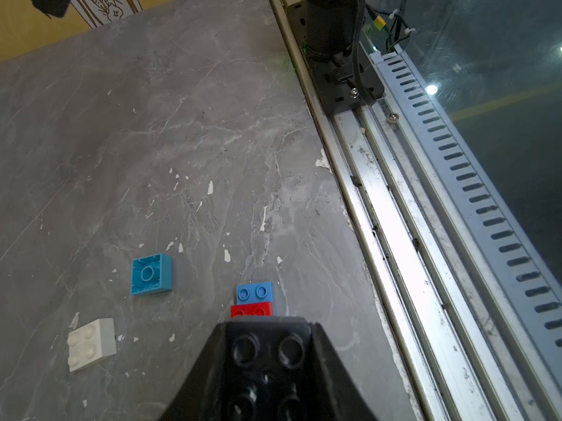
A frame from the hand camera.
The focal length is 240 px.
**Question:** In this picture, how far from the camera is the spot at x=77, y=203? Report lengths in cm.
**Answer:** About 28 cm from the camera.

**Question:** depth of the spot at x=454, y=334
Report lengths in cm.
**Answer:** It's 20 cm away.

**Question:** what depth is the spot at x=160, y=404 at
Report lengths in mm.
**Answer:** About 200 mm from the camera.

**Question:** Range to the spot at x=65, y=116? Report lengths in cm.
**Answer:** Somewhere near 34 cm.

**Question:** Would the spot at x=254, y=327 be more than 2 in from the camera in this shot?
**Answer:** yes

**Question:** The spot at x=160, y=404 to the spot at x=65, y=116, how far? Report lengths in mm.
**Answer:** It comes to 401 mm.

